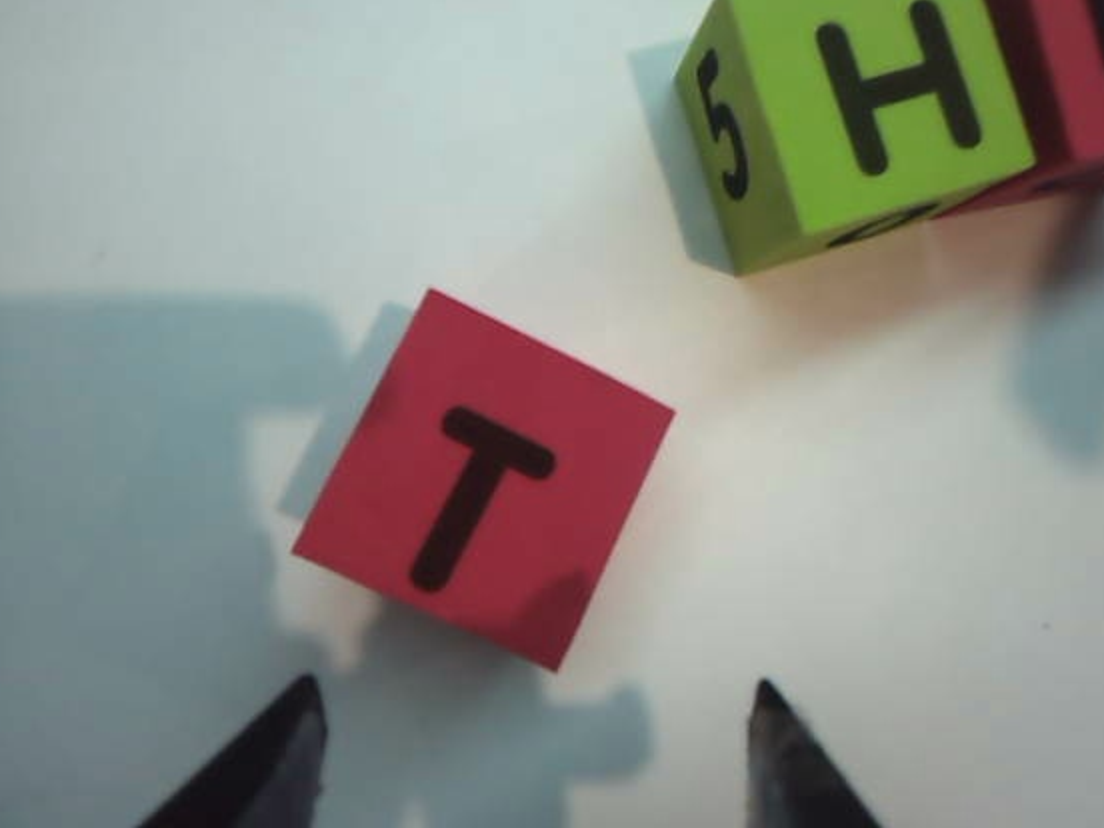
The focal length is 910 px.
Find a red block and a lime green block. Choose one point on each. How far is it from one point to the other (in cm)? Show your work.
Red block: at (479, 493), depth ≈ 15.8 cm
Lime green block: at (843, 83), depth ≈ 17.4 cm
Difference across the image ≈ 10.1 cm
Depth difference = 17.4 - 15.8 = 1.6 cm
Distance = √(difference across the image² + depth difference²) = √(10.1² + 1.6²) = 10.2 cm
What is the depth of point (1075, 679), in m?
0.221
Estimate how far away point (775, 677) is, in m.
0.212
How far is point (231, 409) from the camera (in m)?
0.201
